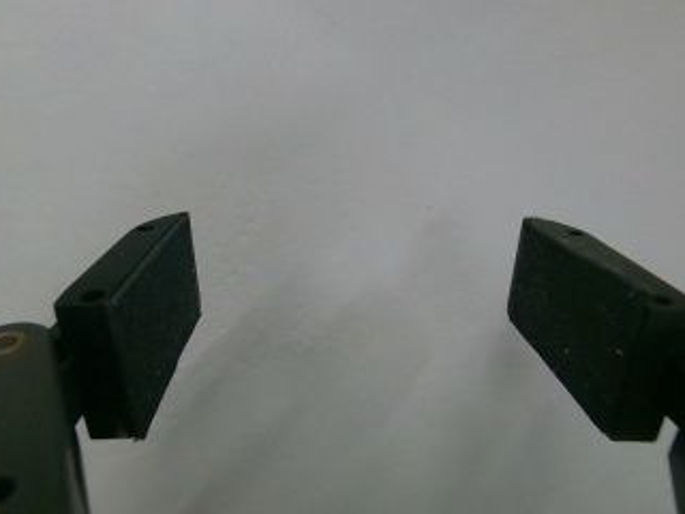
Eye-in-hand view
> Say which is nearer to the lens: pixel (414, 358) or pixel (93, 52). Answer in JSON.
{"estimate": "pixel (414, 358)"}
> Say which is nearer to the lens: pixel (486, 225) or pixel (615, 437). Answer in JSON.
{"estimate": "pixel (615, 437)"}
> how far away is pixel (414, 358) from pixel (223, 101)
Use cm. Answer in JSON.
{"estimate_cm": 10.6}
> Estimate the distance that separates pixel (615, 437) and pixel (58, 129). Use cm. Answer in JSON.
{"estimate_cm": 17.7}
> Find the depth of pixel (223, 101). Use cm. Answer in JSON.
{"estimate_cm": 15.8}
